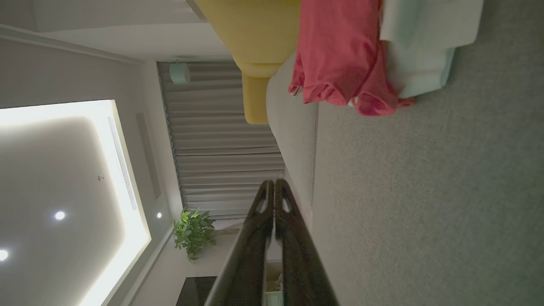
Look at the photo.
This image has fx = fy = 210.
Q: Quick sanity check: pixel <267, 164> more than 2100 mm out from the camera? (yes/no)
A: yes
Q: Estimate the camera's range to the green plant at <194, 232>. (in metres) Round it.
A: 3.27 m
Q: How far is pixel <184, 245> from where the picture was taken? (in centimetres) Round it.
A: 341 cm
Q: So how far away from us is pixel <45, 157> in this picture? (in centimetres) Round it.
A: 187 cm
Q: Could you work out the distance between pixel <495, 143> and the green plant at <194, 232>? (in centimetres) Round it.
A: 358 cm
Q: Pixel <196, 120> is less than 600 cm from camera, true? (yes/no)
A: yes
